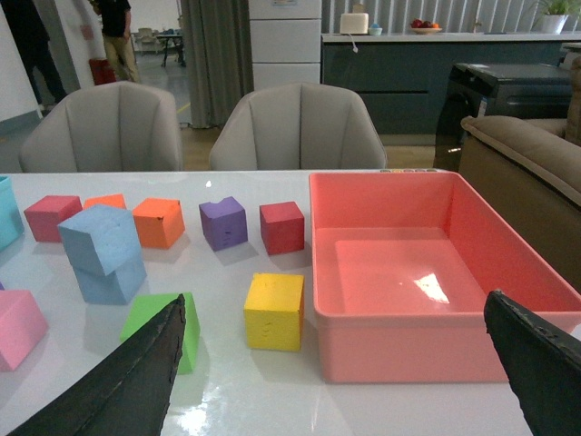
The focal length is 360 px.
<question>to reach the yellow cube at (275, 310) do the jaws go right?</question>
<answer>No.</answer>
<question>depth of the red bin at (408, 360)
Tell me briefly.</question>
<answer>It's roughly 34.6 cm from the lens.</answer>
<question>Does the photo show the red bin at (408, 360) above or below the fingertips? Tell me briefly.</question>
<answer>In the photo, the red bin at (408, 360) is below the fingertips.</answer>
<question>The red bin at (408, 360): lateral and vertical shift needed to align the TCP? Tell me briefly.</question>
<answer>Roughly 10.5 cm right and 21.8 cm down.</answer>
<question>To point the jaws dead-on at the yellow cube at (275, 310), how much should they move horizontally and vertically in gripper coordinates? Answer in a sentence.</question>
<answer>It's 2.5 cm left and 20.1 cm down in the gripper's frame.</answer>
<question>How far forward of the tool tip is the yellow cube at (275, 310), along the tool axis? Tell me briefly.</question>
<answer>Roughly 20.8 cm ahead of the tips.</answer>
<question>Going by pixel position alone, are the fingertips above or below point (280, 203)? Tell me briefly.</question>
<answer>In the picture, the fingertips are below point (280, 203).</answer>
